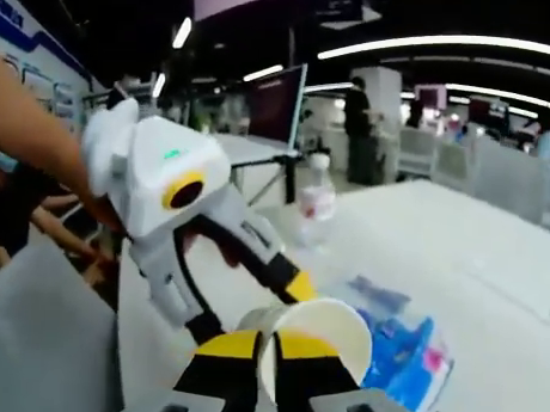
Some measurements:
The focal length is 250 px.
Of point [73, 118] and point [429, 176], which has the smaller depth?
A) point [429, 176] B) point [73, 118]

A

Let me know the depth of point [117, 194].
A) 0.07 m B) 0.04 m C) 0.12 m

C

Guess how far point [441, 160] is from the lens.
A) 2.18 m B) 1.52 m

A

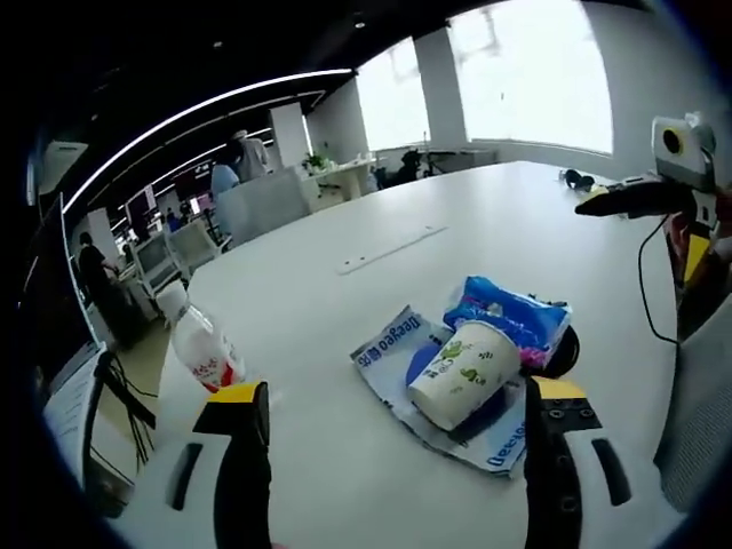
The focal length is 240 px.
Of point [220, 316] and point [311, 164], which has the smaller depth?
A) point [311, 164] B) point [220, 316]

B

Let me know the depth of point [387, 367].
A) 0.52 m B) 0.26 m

B

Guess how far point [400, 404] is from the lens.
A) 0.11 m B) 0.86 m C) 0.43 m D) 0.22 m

D

